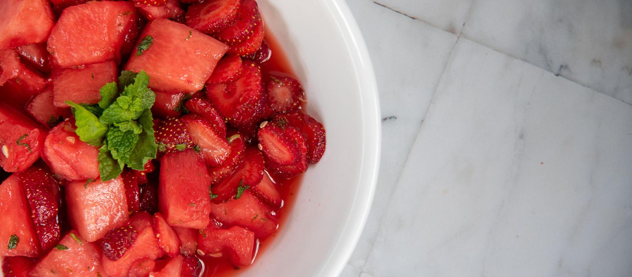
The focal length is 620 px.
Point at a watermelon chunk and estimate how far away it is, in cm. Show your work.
Position in the image: (175, 57)
Edges: (132, 53), (219, 59)
Apparent span = √((219 - 132)² + (59 - 53)²) = 87 px
Physical span ≈ 3.5 cm
Distance = focal length × physical span / apparent span = 620 × 3.5 / 87 = 24.9 cm
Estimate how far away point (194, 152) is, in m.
0.262
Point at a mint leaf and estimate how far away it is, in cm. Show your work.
Position in the image: (144, 143)
Edges: (138, 169), (150, 110)
Apparent span = √((150 - 138)² + (169 - 110)²) = 60 px
Physical span ≈ 2.4 cm
Distance = focal length × physical span / apparent span = 620 × 2.4 / 60 = 24.8 cm
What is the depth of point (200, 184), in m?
0.259
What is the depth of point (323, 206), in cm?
28.0
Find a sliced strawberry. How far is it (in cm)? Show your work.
Position in the image: (43, 203)
Edges: (34, 164), (52, 247)
Apparent span = √((52 - 34)² + (247 - 164)²) = 85 px
Physical span ≈ 3.4 cm
Distance = focal length × physical span / apparent span = 620 × 3.4 / 85 = 24.8 cm
